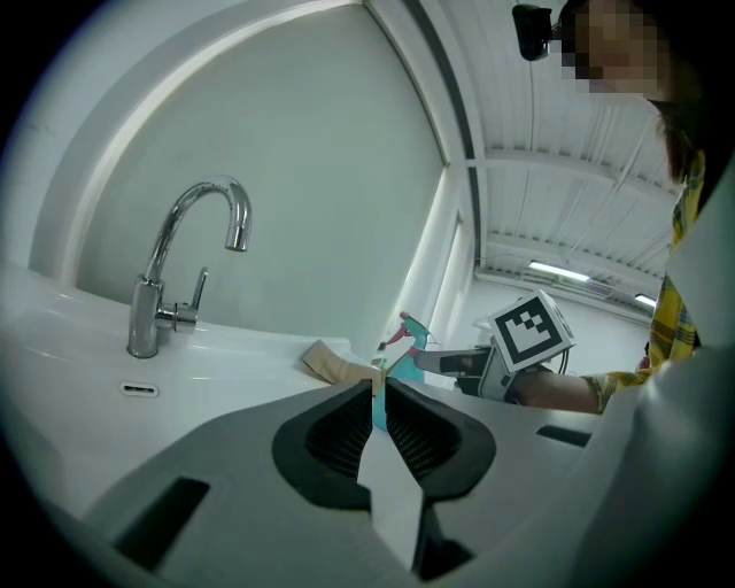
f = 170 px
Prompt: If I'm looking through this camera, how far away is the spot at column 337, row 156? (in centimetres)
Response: ~57.4 cm.

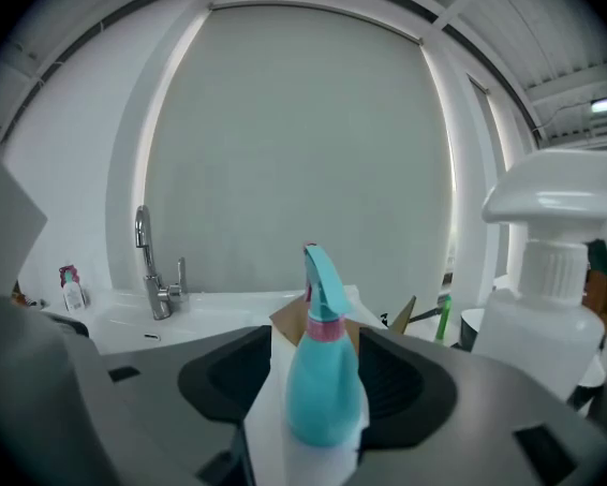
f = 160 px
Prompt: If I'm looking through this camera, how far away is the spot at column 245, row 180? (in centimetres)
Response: ~55.6 cm.

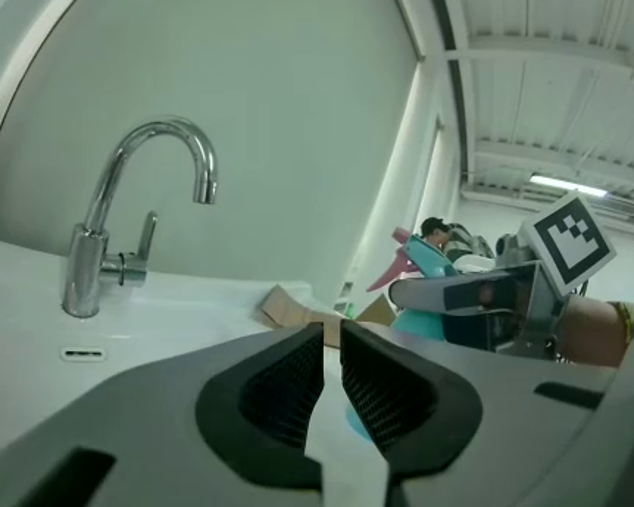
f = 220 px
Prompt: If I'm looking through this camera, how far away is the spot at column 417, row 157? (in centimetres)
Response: ~129.9 cm.

